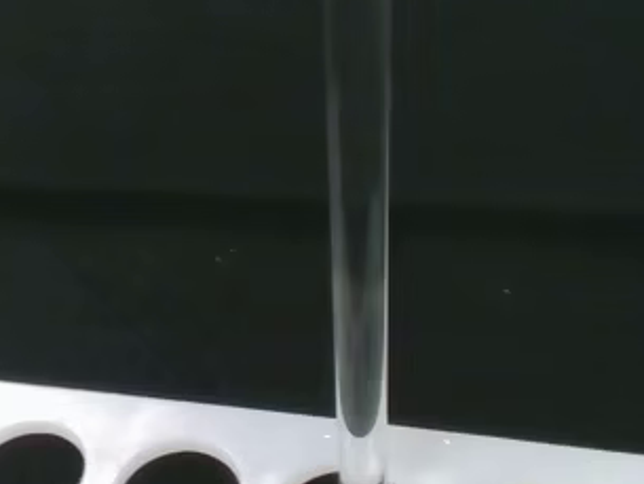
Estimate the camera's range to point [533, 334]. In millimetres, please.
363mm from the camera.

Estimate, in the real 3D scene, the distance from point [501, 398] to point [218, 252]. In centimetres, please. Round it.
It's about 10cm.

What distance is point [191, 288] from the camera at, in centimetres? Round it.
I'd say 39cm.

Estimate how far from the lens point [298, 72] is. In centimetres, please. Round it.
The depth is 47cm.

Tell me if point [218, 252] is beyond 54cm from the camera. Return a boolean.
False

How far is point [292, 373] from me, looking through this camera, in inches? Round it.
Point [292, 373] sits about 14in away.

